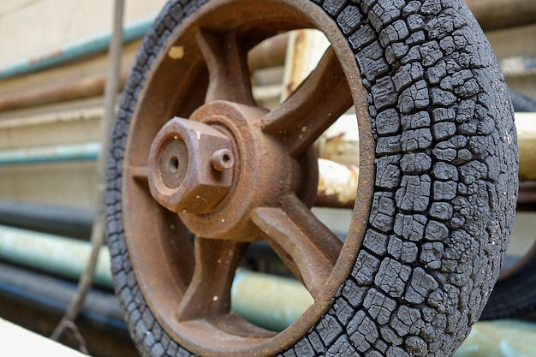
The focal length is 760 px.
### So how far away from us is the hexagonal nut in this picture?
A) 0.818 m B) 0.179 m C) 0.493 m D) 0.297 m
C

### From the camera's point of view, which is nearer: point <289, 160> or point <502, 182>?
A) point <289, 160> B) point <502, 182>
B

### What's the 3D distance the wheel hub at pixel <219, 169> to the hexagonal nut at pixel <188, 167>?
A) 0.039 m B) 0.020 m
B

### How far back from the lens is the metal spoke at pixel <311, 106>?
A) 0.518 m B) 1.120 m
A

